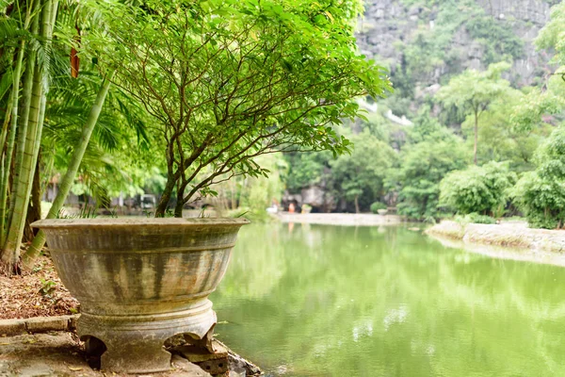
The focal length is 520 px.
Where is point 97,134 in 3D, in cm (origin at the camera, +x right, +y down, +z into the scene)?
(-199, -58, 557)

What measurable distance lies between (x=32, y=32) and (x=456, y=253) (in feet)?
34.8

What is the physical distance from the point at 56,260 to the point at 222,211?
69.0 feet

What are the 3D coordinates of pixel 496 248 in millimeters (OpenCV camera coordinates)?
(5612, 1566, 13570)

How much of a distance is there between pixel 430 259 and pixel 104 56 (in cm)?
939

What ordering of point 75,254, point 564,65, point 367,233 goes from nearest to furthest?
point 75,254, point 564,65, point 367,233

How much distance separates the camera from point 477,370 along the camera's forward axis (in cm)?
389

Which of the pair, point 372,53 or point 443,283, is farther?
point 372,53

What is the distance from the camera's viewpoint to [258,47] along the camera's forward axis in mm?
2436

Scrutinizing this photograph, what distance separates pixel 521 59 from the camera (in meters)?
41.1

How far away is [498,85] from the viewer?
2334 centimetres

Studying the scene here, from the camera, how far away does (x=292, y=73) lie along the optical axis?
2459 millimetres

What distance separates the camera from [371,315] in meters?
5.64

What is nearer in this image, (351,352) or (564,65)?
(351,352)

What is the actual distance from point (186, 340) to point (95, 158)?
14.0 ft

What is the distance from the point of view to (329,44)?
2.33 metres

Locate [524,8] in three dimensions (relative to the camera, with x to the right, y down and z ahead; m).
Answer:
(20.60, -15.32, 44.00)

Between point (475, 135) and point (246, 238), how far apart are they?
45.9ft

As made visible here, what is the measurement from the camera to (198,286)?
233 centimetres

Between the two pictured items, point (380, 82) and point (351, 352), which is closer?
point (380, 82)

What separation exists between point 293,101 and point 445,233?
1612 centimetres

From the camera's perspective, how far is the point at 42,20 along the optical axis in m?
3.81

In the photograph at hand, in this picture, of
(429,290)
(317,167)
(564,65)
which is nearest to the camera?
(429,290)
